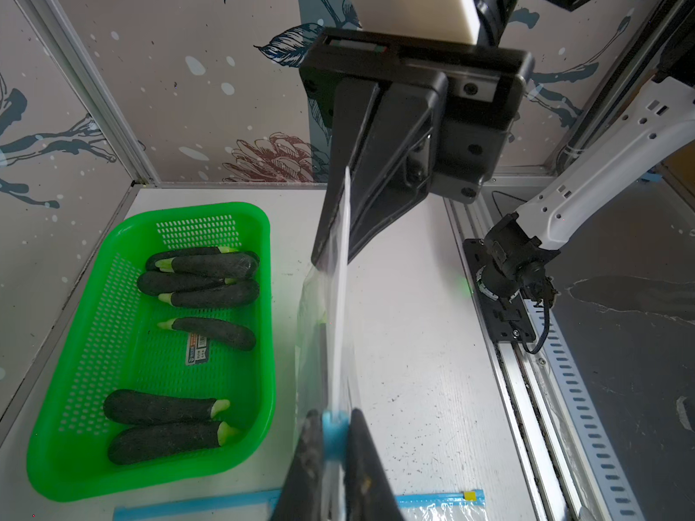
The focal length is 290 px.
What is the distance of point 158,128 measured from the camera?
2.030ft

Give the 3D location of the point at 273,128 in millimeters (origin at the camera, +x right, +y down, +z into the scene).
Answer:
(-160, -266, 617)

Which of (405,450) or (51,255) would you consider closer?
(405,450)

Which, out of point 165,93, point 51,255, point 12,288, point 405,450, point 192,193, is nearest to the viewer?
point 405,450

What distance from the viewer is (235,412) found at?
412mm

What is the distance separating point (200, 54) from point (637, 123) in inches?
24.77

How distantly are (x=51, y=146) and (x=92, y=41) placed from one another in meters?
0.190

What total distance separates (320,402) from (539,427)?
47.0 cm

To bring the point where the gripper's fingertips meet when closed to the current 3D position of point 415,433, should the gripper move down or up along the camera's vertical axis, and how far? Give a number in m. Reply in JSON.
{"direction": "down", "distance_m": 0.177}

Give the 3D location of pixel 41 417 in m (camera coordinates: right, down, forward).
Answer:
(-0.342, 0.165, 0.313)

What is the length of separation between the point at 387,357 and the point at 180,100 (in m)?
0.605

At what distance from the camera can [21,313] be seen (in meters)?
0.445

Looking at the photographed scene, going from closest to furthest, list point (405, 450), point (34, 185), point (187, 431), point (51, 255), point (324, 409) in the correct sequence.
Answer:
point (324, 409) → point (187, 431) → point (405, 450) → point (34, 185) → point (51, 255)

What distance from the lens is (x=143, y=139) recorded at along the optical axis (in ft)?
2.103

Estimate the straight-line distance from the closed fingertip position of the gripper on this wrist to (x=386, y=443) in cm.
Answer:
36.8

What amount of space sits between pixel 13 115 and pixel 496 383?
84.5cm

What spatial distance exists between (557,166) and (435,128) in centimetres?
78.0

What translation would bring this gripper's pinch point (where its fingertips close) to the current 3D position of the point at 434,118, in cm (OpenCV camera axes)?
(4.1, -10.4, 2.7)

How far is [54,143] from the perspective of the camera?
0.494 m

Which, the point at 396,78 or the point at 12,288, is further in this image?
the point at 12,288

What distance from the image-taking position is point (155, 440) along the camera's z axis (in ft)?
1.179

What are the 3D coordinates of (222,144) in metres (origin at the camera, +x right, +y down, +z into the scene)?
(-0.286, -0.248, 0.650)

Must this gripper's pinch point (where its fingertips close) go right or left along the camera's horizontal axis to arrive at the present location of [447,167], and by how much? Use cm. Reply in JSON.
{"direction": "right", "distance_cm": 5.7}

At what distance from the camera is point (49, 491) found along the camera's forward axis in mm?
282

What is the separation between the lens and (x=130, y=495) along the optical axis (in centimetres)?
36.0

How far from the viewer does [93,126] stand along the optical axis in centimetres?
57.1

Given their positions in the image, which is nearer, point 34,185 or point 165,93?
point 34,185
